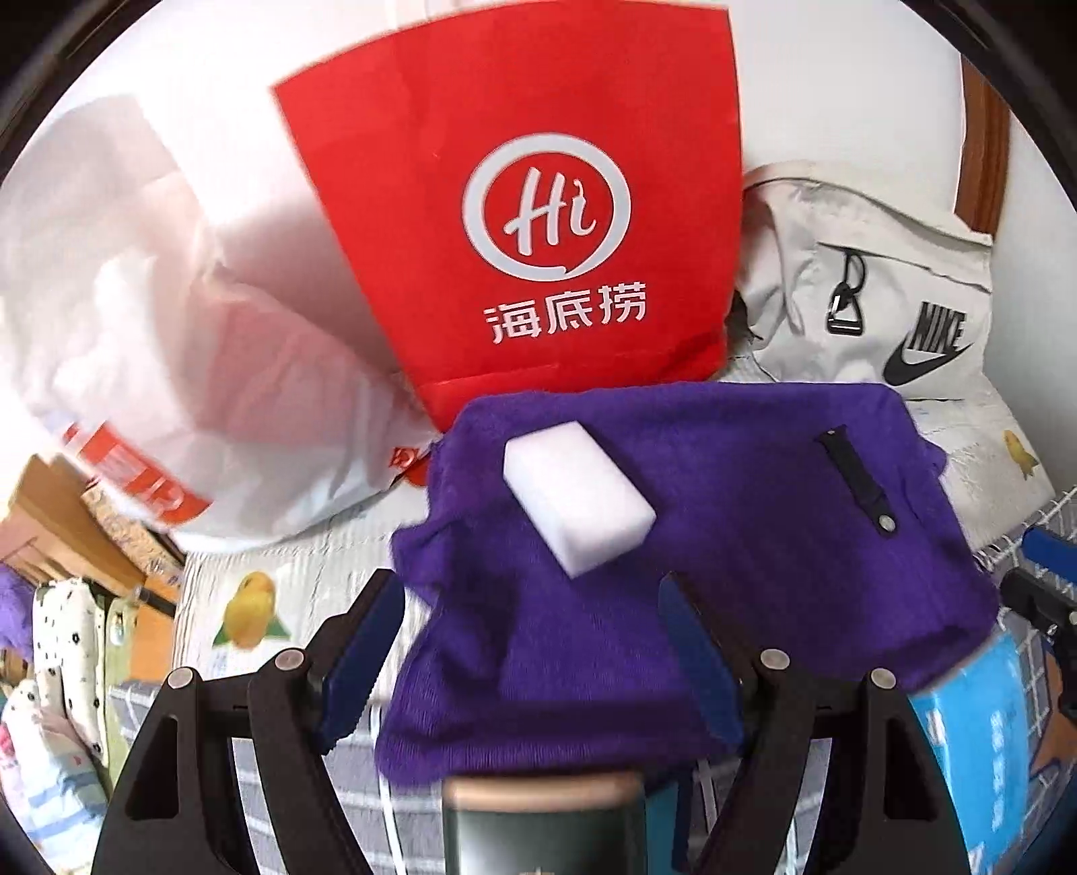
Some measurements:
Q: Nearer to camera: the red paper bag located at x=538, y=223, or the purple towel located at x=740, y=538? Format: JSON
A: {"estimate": "red paper bag"}
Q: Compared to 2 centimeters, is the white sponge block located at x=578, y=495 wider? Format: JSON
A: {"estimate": true}
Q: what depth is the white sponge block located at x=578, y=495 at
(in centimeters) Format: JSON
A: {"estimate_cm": 21.7}
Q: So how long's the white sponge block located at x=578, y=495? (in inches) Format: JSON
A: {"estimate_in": 3.4}
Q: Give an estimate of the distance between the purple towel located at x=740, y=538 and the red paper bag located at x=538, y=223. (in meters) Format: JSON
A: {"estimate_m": 0.210}
